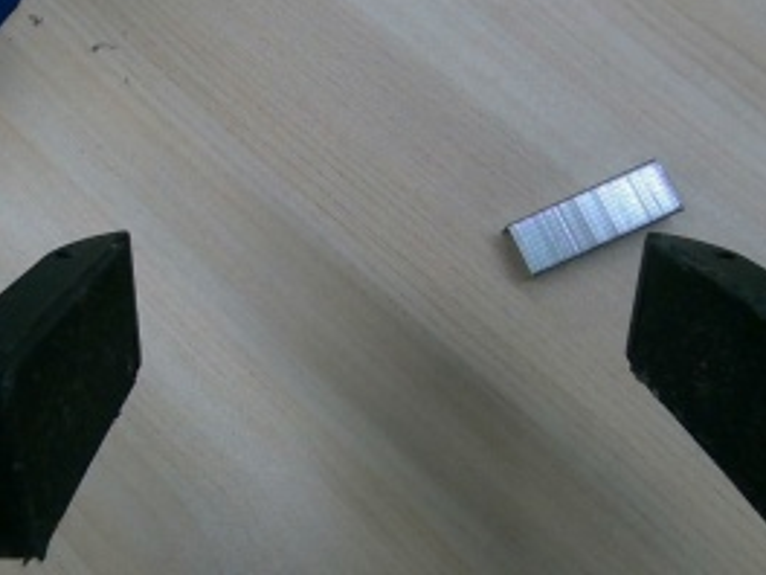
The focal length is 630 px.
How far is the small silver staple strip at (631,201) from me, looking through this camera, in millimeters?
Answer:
136 mm
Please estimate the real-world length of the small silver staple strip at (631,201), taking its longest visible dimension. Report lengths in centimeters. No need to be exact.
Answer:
4 cm
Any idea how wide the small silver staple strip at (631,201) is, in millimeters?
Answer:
12 mm
